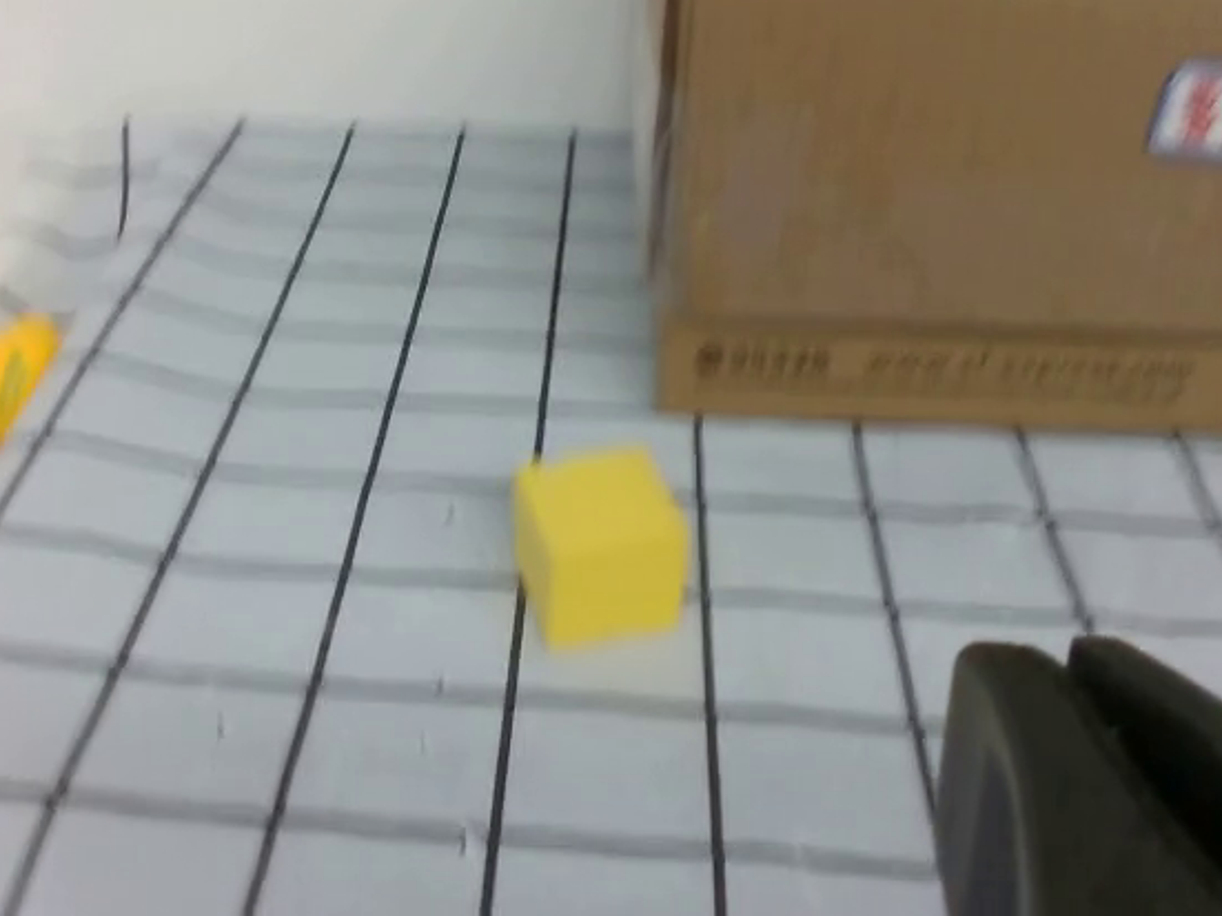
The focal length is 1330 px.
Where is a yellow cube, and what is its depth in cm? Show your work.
Location: (604, 537)
Edges: (587, 455), (617, 635)
Size in pixels = sqrt((617 - 587)**2 + (635 - 455)**2) = 182 px
Real size ~ 4.7 cm
Depth = focal length * real size / size in pixels = 1330 * 4.7 / 182 = 34.3 cm
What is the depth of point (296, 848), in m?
0.296
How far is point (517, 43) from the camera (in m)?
0.580
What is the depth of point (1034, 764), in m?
0.090
